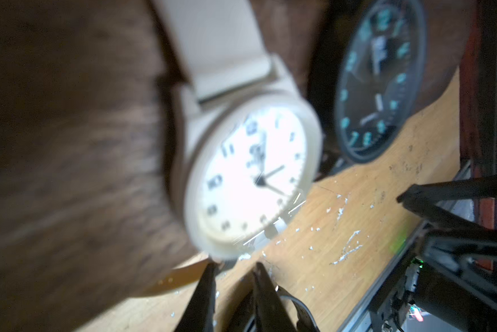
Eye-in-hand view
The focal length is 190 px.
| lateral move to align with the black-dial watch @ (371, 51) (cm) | right by 4 |
